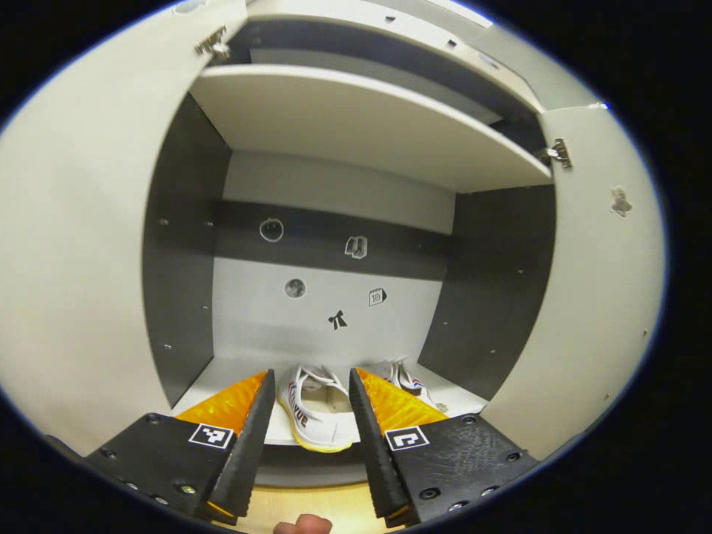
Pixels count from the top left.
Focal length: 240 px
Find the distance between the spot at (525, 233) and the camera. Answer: 12.2 in
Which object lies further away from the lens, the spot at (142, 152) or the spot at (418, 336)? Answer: the spot at (418, 336)
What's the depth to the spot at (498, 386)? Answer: 11.3 in
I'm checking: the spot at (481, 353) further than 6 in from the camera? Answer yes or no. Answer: yes
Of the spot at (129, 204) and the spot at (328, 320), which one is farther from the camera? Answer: the spot at (328, 320)
